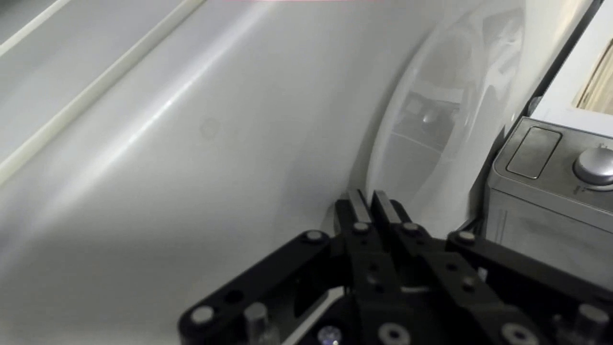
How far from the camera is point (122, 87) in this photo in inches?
3.92

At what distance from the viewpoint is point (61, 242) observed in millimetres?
83

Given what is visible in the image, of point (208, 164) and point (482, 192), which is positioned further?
point (482, 192)

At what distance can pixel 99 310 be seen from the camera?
97 millimetres

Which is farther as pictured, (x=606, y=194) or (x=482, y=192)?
(x=482, y=192)

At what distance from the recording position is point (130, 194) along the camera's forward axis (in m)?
0.09

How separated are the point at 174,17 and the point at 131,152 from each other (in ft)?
0.25

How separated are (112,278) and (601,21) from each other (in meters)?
0.58

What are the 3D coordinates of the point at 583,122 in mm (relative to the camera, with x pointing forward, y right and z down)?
(345, 296, -52)

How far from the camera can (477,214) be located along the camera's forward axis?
39.6 centimetres

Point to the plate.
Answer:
[426,124]

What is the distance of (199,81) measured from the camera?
0.308 feet

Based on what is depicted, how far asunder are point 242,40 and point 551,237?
1.197 feet

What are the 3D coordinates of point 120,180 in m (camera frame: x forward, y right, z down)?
(0.088, -0.049, 0.002)

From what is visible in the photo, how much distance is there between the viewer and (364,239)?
0.12m

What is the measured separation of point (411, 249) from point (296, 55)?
78mm

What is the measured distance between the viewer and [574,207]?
27.9cm

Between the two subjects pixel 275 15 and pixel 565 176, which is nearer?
pixel 275 15
